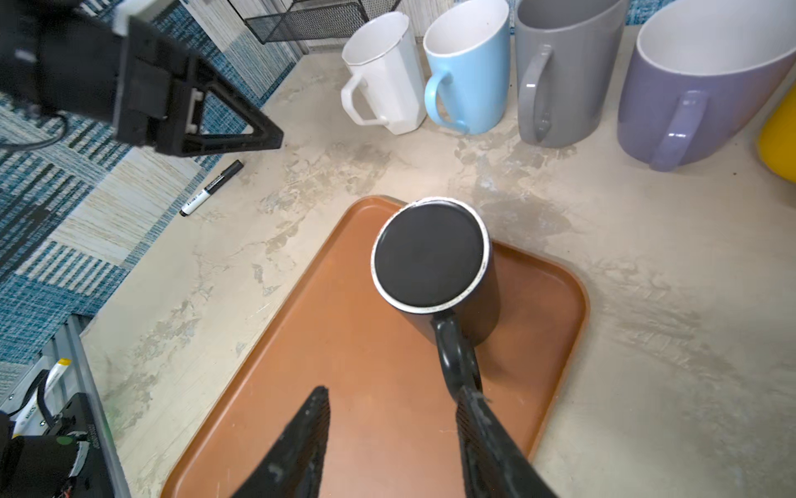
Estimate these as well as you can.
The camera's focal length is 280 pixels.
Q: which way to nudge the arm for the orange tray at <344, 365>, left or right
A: left
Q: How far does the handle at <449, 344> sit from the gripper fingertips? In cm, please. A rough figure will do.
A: ~8 cm
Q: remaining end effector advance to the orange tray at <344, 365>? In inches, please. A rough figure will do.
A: ~5 in
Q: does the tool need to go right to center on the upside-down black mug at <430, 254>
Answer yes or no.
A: yes
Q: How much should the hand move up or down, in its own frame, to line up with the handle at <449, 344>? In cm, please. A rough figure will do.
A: down: 3 cm
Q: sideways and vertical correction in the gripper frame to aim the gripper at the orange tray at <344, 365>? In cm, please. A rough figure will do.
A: left: 5 cm, down: 13 cm
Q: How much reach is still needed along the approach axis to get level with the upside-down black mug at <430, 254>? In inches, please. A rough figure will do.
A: ~4 in
